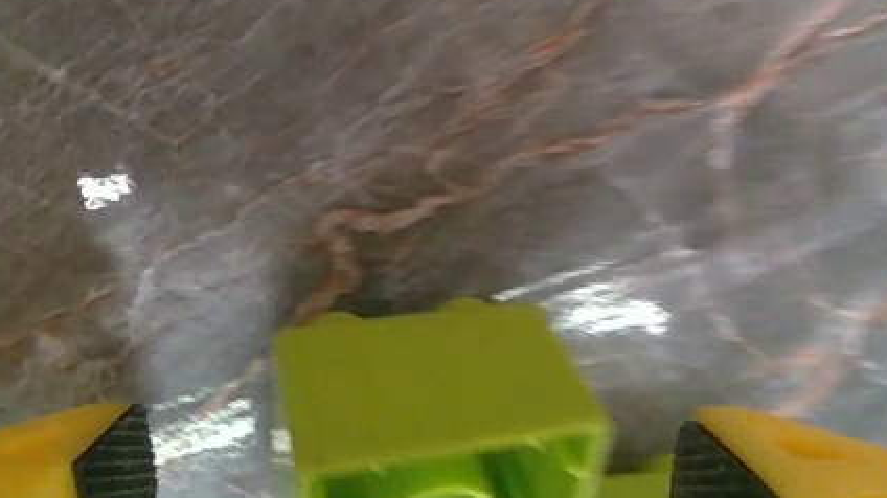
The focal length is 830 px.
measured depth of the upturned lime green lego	9 cm.
